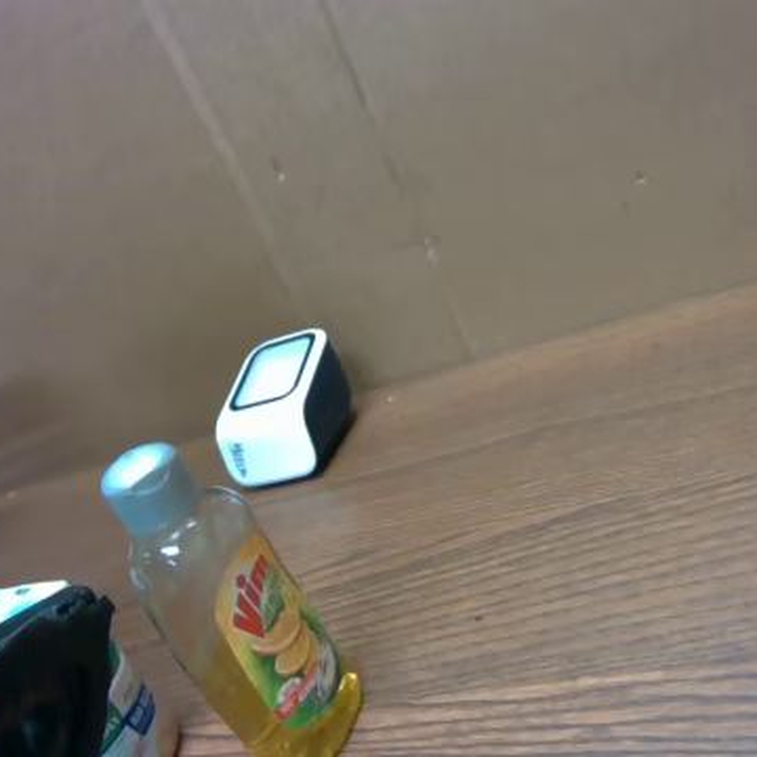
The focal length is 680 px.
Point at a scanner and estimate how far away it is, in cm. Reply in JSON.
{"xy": [282, 406], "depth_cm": 55.7}
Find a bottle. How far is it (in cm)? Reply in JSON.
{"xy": [234, 612], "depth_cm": 28.0}
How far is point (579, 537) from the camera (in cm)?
38.5
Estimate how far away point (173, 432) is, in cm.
77.2
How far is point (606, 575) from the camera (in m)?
0.353
